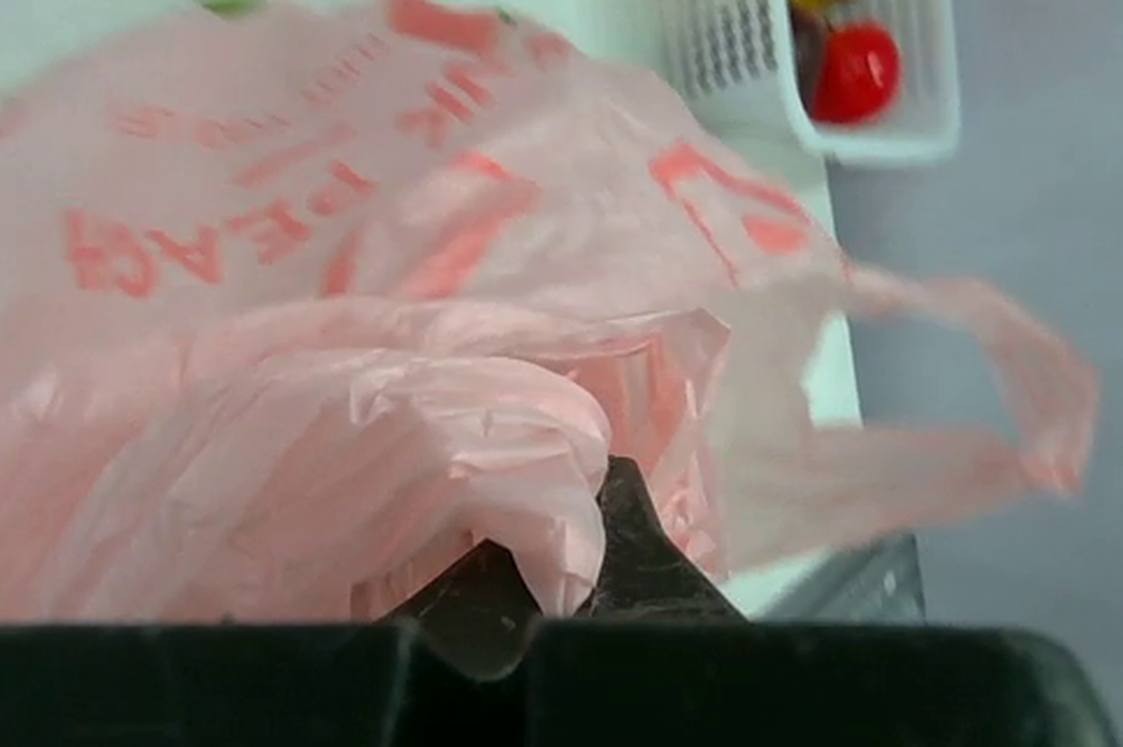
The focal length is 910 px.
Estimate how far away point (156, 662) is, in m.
0.034
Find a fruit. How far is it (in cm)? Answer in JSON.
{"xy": [861, 66], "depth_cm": 63.9}
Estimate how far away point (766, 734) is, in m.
0.032
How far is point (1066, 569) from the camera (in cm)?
75.7
